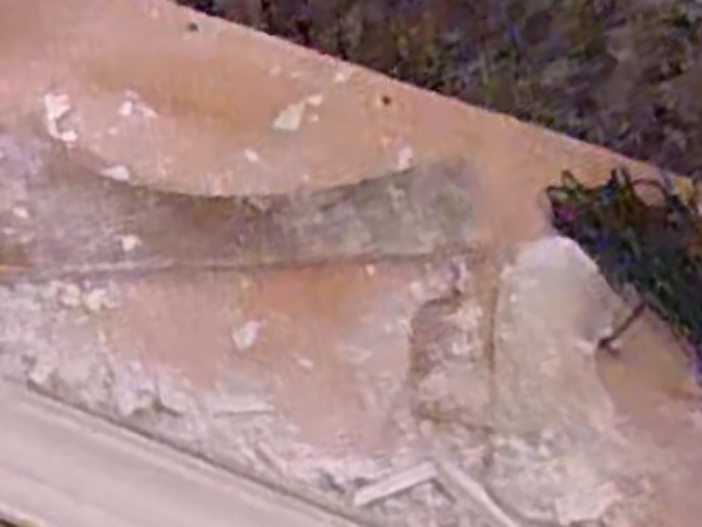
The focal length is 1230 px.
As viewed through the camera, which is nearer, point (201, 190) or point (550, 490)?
point (550, 490)

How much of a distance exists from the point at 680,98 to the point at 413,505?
2.685 feet

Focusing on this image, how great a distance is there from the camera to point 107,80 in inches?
33.90

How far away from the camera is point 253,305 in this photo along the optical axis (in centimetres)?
75.3

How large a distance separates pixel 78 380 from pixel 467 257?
252mm

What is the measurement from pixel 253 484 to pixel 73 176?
0.263m

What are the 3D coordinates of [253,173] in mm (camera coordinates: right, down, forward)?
(-64, -59, 801)

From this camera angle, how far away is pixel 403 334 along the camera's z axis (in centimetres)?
75.3

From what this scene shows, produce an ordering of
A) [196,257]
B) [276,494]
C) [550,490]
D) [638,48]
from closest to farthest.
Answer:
[276,494] < [550,490] < [196,257] < [638,48]

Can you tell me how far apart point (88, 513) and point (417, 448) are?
0.646 feet

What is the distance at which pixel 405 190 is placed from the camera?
0.799 meters

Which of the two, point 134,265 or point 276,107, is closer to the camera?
point 134,265

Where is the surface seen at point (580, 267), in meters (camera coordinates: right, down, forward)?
(0.144, 0.003, 0.775)

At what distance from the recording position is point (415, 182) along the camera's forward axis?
2.641 feet

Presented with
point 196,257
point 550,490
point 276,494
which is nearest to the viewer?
point 276,494

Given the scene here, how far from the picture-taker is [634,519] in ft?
2.292

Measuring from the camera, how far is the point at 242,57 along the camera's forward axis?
2.813 feet

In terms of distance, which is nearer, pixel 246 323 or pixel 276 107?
pixel 246 323

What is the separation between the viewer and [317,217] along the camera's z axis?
781 millimetres

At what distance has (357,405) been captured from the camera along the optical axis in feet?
2.380

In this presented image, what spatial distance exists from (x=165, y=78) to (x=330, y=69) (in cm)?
11.5

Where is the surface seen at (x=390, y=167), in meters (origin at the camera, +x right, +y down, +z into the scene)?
(0.026, -0.064, 0.812)

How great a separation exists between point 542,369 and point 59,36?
0.415m
